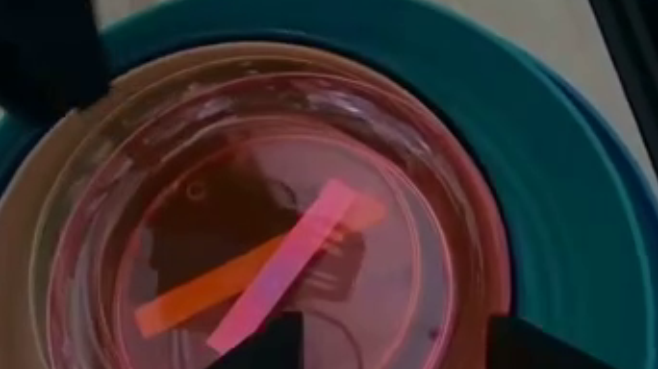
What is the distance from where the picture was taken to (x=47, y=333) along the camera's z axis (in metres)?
0.219

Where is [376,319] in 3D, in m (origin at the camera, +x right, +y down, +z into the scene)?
(0.016, 0.047, 0.212)

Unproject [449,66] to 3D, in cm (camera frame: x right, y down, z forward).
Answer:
(4.9, -4.8, 25.9)

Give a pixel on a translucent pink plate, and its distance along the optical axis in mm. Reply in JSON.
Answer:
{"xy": [391, 300], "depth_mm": 216}

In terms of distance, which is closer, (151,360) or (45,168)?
(151,360)

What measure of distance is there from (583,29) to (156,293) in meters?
0.227

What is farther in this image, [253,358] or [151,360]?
[151,360]

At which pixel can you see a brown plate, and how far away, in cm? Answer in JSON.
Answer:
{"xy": [16, 271], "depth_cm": 22.7}

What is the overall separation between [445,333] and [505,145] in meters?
0.083

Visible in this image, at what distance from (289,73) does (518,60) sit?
89 millimetres

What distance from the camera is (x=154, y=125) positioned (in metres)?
0.248

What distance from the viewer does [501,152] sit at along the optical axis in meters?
0.247

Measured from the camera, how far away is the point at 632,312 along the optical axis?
0.698 ft

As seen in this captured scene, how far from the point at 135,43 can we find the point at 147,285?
3.80 inches

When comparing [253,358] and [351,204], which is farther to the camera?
[351,204]

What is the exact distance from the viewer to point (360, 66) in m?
0.241

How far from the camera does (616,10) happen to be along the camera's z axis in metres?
0.296

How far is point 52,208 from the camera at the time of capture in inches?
9.32

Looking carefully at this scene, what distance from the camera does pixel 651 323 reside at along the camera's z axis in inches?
8.42
